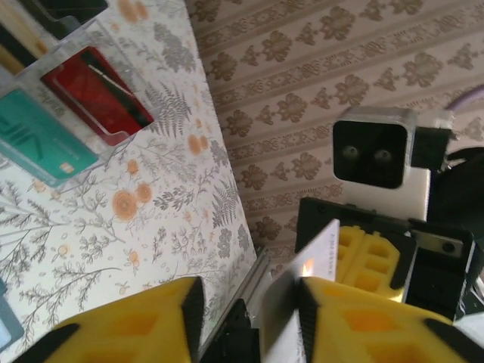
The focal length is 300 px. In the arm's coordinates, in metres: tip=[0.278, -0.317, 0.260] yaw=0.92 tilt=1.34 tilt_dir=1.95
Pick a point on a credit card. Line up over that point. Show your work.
Credit card: at (306, 269)
Where the gripper would land: (250, 289)
Gap right in the image ~ 0.005 m
Gap up in the image ~ 0.005 m
Image right, in the arm's axes = (cos(yaw), sin(yaw)) = (cos(0.92), sin(0.92)) = (0.606, 0.796)
Image up, in the arm's axes = (-sin(yaw), cos(yaw)) = (-0.796, 0.606)
Move = gap right * image right + gap up * image up = 0.005 * (0.606, 0.796) + 0.005 * (-0.796, 0.606) = (-0.001, 0.007) m
Goal = tip + move = (0.278, -0.317) + (-0.001, 0.007) = (0.277, -0.310) m
Length of the move = sqrt((-0.001)**2 + 0.007**2) = 0.007 m
Lined up to begin with (within 0.02 m)? 0.007 < 0.02, so yes
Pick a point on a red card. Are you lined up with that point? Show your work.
Red card: at (94, 94)
Where the gripper would land: (250, 289)
Gap right in the image ~ 0.021 m, ignoring height (the point only appears left of the landing spot because of the viewpoint)
Gap up in the image ~ 0.188 m
Image right, in the arm's axes = (cos(yaw), sin(yaw)) = (cos(0.92), sin(0.92)) = (0.606, 0.796)
Image up, in the arm's axes = (-sin(yaw), cos(yaw)) = (-0.796, 0.606)
Move = gap right * image right + gap up * image up = 0.021 * (0.606, 0.796) + 0.188 * (-0.796, 0.606) = (-0.137, 0.131) m
Goal = tip + move = (0.278, -0.317) + (-0.137, 0.131) = (0.141, -0.186) m
Length of the move = sqrt((-0.137)**2 + 0.131**2) = 0.190 m
Lined up (within 0.02 m)? 0.190 >= 0.02, so no
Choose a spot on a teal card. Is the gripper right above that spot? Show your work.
Teal card: at (41, 137)
Where the gripper would land: (250, 289)
Gap right in the image ~ 0.011 m, ignoring height (the point only appears left of the landing spot because of the viewpoint)
Gap up in the image ~ 0.145 m
Image right, in the arm's axes = (cos(yaw), sin(yaw)) = (cos(0.92), sin(0.92)) = (0.606, 0.796)
Image up, in the arm's axes = (-sin(yaw), cos(yaw)) = (-0.796, 0.606)
Move = gap right * image right + gap up * image up = 0.011 * (0.606, 0.796) + 0.145 * (-0.796, 0.606) = (-0.109, 0.097) m
Goal = tip + move = (0.278, -0.317) + (-0.109, 0.097) = (0.169, -0.220) m
Length of the move = sqrt((-0.109)**2 + 0.097**2) = 0.146 m
Lined up (within 0.02 m)? 0.146 >= 0.02, so no
